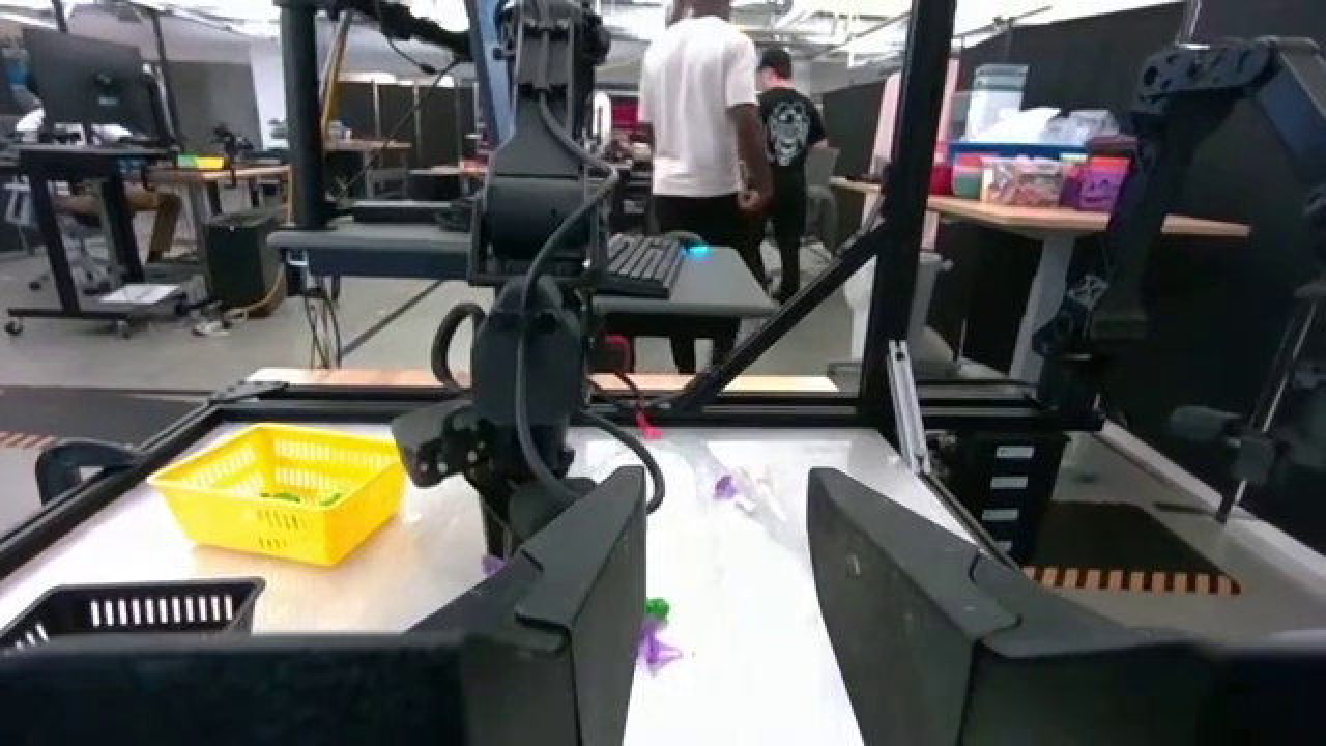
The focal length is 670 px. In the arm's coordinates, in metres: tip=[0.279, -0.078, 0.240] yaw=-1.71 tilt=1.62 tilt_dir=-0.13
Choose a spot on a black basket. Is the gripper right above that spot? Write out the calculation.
Black basket: at (204, 608)
Spot straight below the gripper: below the picture
Error right in the picture ≈ -0.262 m
Error up in the picture ≈ 0.223 m
Picture right, in the arm's axes = (cos(yaw), sin(yaw)) = (cos(-1.71), sin(-1.71)) = (-0.139, -0.990)
Picture up, in the arm's axes = (-sin(yaw), cos(yaw)) = (0.990, -0.139)
Move = error right × picture right + error up × picture up = -0.262 × (-0.139, -0.990) + 0.223 × (0.990, -0.139) = (0.257, 0.228) m
Goal = tip + move = (0.279, -0.078) + (0.257, 0.228) = (0.536, 0.150) m
Distance to move = √(0.257² + 0.228²) = 0.344 m
Lined up (within 0.02 m)? 0.344 ≥ 0.02, so no
